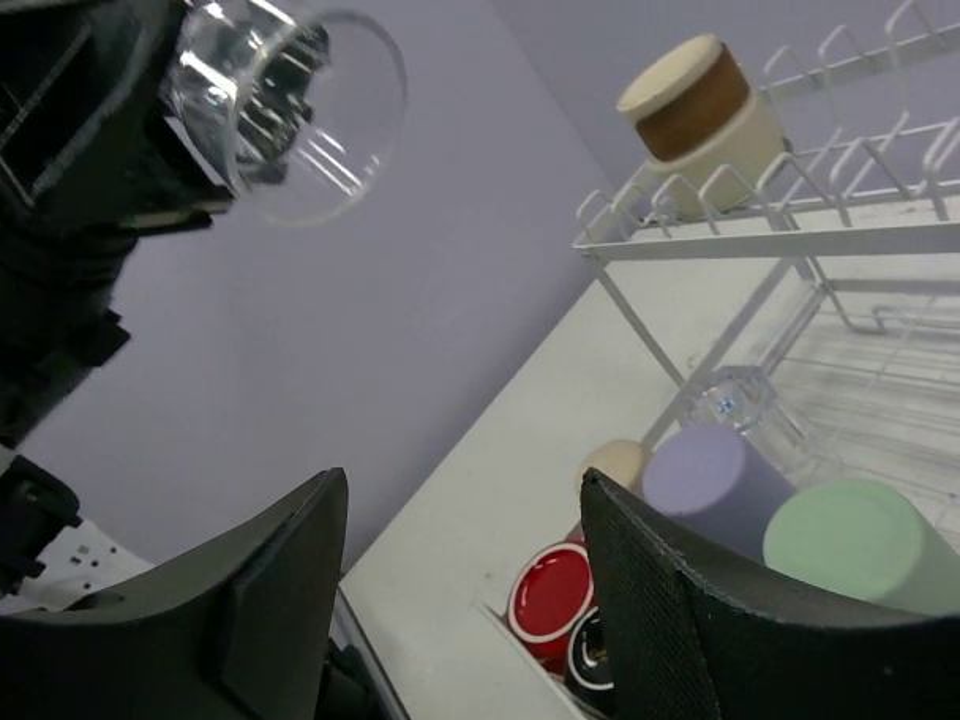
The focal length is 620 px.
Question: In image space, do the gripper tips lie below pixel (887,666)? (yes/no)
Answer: No

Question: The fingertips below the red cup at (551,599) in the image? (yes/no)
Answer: No

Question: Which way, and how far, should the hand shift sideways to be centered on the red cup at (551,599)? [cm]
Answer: 5.4 centimeters to the right

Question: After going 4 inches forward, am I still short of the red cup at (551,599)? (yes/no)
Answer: No

